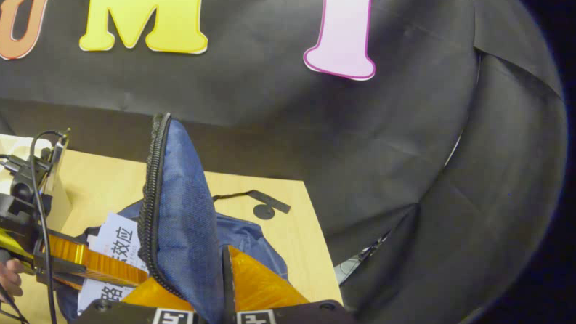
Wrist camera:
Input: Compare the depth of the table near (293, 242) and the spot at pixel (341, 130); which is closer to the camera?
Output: The table near (293, 242) is nearer the lens.
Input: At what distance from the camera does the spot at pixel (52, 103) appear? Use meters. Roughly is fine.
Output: The depth is 0.43 m.
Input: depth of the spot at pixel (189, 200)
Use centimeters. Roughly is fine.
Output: Roughly 10 cm.
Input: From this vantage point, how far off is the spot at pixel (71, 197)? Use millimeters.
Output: That's 416 mm.
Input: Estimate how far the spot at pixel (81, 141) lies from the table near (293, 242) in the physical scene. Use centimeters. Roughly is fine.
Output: That's roughly 72 cm.
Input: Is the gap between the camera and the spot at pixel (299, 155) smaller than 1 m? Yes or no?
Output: Yes.
